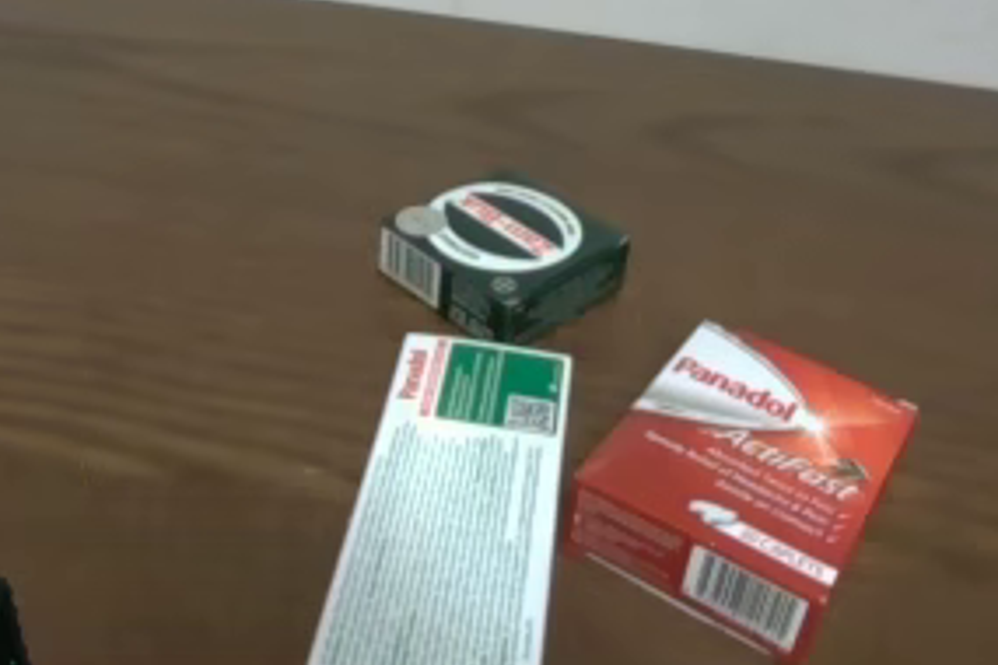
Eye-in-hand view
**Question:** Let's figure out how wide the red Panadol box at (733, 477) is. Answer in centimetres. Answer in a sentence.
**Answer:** A gripper closing on the red Panadol box at (733, 477) needs an opening of about 6.8 cm.

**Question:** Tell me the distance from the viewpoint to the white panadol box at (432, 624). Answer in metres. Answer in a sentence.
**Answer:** The depth of the white panadol box at (432, 624) is 0.257 m.

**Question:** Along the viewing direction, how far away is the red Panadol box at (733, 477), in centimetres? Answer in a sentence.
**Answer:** The distance from the camera to the red Panadol box at (733, 477) is 30.1 cm.

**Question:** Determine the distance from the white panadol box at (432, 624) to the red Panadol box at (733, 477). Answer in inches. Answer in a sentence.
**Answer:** The actual distance between the white panadol box at (432, 624) and the red Panadol box at (733, 477) is close to 3.6 in.

